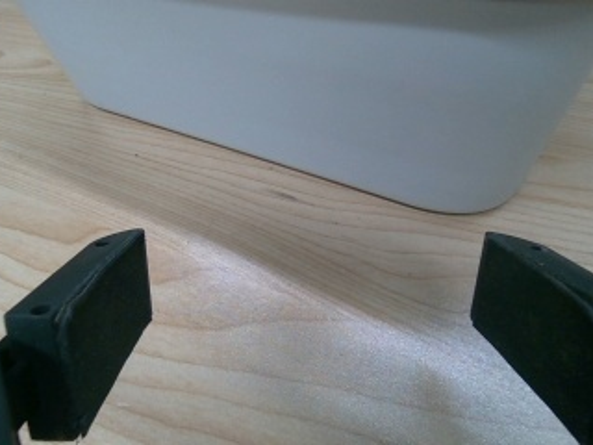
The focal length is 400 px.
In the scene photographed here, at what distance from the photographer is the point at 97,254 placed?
79 mm

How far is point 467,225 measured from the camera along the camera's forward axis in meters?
0.151

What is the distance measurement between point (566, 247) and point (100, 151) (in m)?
0.205

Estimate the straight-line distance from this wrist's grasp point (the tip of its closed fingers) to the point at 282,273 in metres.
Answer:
0.037

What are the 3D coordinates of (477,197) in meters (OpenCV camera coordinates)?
(0.062, -0.009, 0.143)

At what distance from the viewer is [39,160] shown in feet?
0.660

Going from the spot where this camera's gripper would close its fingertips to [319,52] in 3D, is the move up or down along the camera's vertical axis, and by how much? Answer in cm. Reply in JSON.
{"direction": "up", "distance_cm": 5.6}

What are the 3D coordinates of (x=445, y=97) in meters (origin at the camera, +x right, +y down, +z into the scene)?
(0.040, -0.034, 0.111)

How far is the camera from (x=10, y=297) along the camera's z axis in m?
0.154

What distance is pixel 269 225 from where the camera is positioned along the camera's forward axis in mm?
161

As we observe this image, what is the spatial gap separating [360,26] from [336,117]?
35 mm

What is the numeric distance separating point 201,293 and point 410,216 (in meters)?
0.084

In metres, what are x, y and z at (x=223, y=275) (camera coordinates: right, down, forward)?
(-0.027, 0.020, 0.149)

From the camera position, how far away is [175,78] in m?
0.163

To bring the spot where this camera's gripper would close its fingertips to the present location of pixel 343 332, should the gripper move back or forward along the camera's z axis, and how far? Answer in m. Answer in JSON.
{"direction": "forward", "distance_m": 0.019}

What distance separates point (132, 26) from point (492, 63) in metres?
0.126

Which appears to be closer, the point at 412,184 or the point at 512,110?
the point at 512,110

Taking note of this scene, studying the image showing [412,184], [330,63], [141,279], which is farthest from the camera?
[412,184]

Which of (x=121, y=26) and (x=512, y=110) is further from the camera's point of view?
(x=121, y=26)

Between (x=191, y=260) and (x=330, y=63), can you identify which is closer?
(x=330, y=63)

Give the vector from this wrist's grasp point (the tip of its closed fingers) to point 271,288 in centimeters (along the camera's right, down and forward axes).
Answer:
(-1.2, 1.7, 3.2)

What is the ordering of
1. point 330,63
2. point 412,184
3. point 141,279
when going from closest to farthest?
point 141,279, point 330,63, point 412,184

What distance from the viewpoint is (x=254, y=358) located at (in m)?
0.130

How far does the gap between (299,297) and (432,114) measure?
73mm

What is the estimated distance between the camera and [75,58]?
0.188 meters

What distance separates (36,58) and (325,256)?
0.839 feet

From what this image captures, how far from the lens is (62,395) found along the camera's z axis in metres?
0.062
